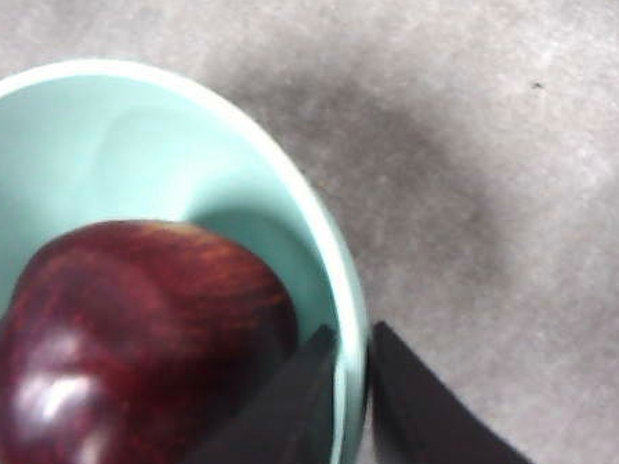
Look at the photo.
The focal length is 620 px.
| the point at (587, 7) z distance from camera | 5.7 in |
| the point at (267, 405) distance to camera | 3.6 in |
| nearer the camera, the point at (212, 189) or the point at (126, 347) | The point at (126, 347) |
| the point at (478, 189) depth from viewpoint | 6.0 in |
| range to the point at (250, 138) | 4.4 in |
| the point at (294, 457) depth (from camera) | 3.2 in |
